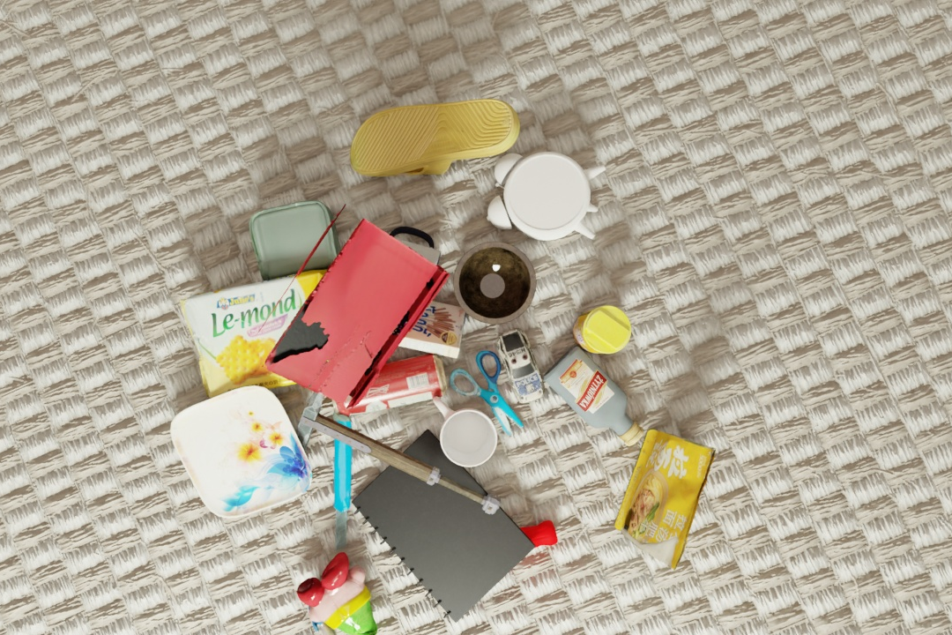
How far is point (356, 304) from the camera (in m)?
0.955
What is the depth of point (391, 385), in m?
1.168
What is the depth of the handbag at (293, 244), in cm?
121.5
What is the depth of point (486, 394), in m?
1.217
